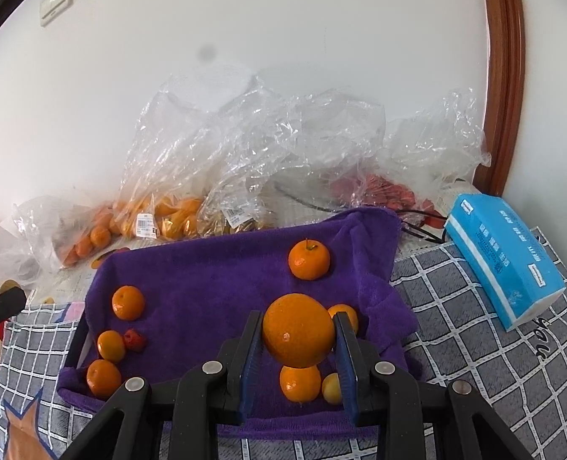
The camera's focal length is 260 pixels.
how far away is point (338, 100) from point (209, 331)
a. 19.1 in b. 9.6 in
b
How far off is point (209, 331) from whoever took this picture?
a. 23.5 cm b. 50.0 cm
a
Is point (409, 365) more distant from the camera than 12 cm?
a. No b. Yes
b
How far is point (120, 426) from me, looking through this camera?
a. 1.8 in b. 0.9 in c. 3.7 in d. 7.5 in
a
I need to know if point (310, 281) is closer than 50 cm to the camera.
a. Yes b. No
a
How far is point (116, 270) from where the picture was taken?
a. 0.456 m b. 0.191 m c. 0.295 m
c
